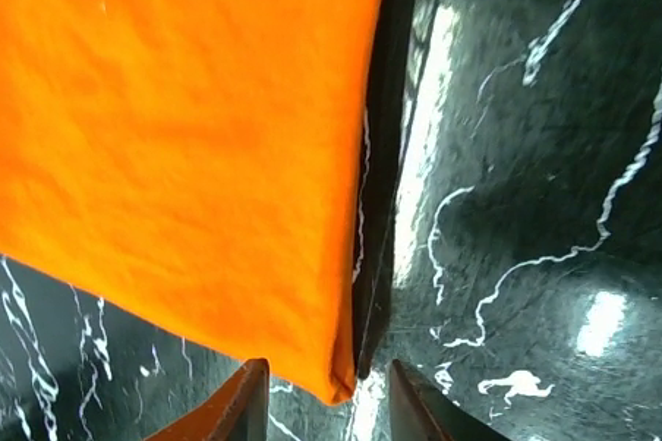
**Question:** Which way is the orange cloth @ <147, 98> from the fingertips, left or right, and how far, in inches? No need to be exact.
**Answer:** 2 to the left

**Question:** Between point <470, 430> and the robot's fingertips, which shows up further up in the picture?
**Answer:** the robot's fingertips

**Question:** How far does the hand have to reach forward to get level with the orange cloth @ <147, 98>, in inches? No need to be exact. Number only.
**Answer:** 4

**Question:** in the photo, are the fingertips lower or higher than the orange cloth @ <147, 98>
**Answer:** lower

